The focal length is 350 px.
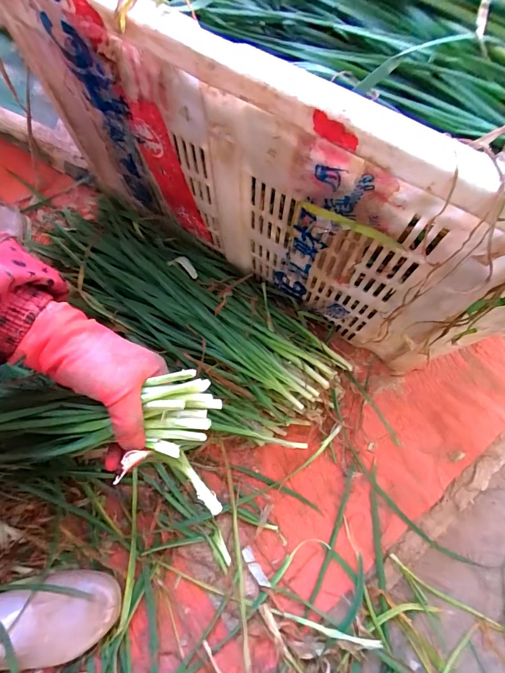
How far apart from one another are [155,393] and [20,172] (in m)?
0.531

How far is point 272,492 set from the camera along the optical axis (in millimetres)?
459

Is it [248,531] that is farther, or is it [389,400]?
[389,400]

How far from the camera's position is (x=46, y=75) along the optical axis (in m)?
0.395

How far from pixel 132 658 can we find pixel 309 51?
2.053 feet

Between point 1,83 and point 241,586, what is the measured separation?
0.754 m

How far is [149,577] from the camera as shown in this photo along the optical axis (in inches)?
16.73

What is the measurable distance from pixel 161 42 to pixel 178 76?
0.046 metres

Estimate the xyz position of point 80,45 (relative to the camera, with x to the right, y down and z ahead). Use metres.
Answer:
(-0.141, -0.240, 0.292)

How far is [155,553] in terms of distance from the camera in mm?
434

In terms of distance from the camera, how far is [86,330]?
279 mm

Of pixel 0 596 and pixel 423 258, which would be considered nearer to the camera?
pixel 423 258

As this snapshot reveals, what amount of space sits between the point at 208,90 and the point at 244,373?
11.94 inches

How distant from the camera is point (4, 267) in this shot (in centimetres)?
24.4

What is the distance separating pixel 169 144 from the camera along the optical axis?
36.4cm

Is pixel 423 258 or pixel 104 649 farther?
pixel 104 649

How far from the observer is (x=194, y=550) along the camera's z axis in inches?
17.21

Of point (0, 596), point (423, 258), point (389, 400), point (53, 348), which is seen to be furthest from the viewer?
point (389, 400)

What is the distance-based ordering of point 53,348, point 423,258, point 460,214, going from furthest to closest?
point 423,258
point 53,348
point 460,214

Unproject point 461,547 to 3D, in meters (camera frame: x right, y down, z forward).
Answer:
(0.264, 0.267, 0.448)

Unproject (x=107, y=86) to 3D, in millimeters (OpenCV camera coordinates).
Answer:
(-135, -232, 329)

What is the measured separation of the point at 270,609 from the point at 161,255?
1.574ft

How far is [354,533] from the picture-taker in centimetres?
44.6
